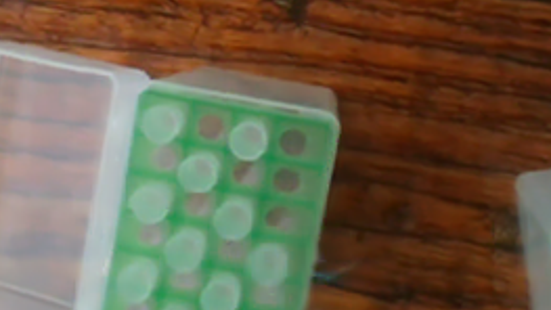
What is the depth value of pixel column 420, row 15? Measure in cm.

51.4 cm

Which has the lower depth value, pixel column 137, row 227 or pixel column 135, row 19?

pixel column 137, row 227

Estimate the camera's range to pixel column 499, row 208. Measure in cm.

53.0 cm

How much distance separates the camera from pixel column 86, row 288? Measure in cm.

42.5 cm

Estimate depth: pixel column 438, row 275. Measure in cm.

53.9 cm

